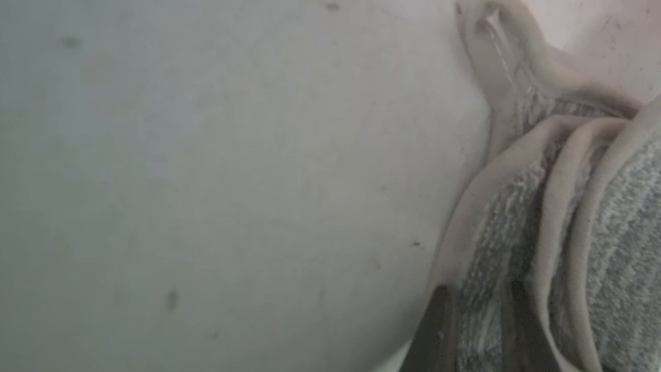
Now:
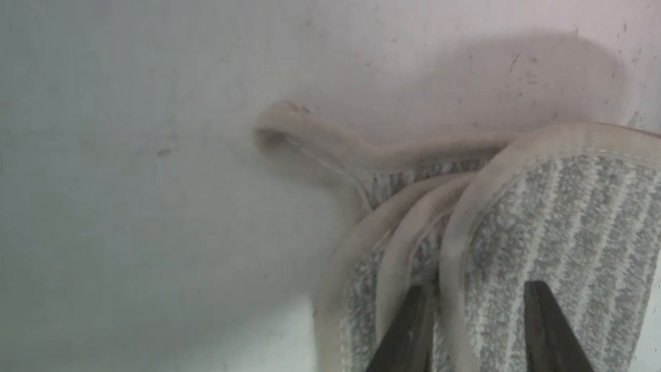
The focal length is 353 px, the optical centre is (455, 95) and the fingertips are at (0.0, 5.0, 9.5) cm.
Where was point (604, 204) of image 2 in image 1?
out of view
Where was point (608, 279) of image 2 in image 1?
out of view
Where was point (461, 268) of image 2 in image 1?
[598, 203]
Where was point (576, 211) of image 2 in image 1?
out of view
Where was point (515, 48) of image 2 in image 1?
[610, 9]
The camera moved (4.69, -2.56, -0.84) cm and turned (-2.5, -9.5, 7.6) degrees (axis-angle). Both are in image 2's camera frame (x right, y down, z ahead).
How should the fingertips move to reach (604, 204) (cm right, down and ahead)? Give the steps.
Match in image 1: out of view, so can't triangulate
Estimated depth ≈ 11.3 cm
Right of the camera ≈ 4.8 cm
Down from the camera ≈ 3.3 cm
Offset = (right, down, depth) - fingertips = (4.8, 3.3, 11.3) - (0.0, 5.0, 9.5) = (4.8, -1.7, 1.8) cm
If I closed now, would that point be between the fingertips? no
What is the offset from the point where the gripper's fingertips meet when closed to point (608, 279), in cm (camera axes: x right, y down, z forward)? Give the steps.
Match in image 1: out of view, so can't triangulate
Estimated depth ≈ 12.2 cm
Right of the camera ≈ 5.3 cm
Down from the camera ≈ 6.0 cm
Offset = (right, down, depth) - fingertips = (5.3, 6.0, 12.2) - (0.0, 5.0, 9.5) = (5.3, 1.0, 2.7) cm
If I closed now, would that point be between the fingertips? no
